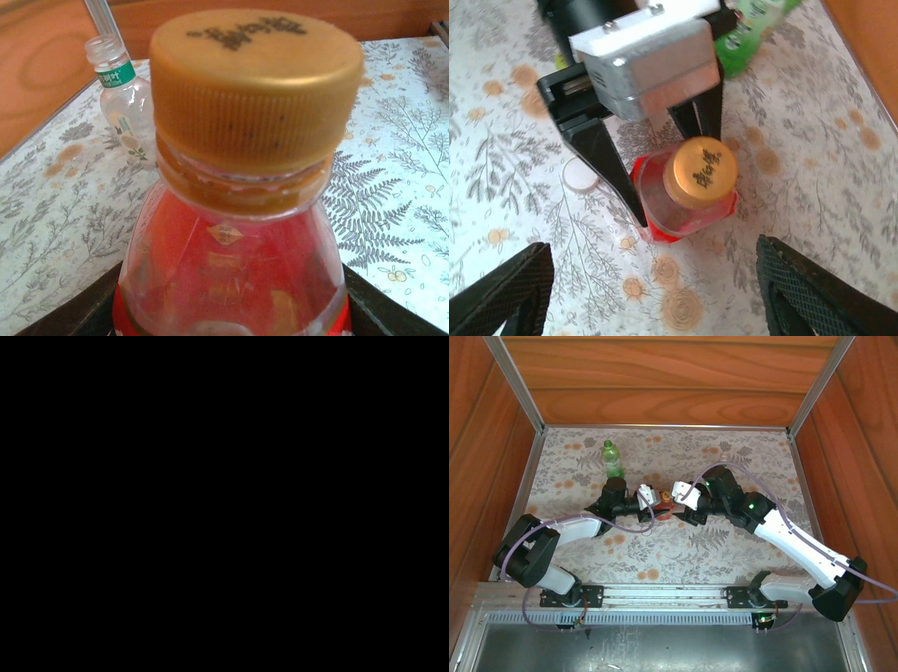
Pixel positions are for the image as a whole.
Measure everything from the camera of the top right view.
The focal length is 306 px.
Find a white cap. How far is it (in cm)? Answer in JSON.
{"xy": [582, 174], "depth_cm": 33.8}
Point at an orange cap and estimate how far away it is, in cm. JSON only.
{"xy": [700, 162], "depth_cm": 12.9}
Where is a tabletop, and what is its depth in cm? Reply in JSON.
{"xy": [475, 156], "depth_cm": 32.0}
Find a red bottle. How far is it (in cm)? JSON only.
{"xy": [660, 196], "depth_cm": 17.0}
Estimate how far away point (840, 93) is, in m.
0.503
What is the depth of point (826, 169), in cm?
43.5
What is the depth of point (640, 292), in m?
0.312
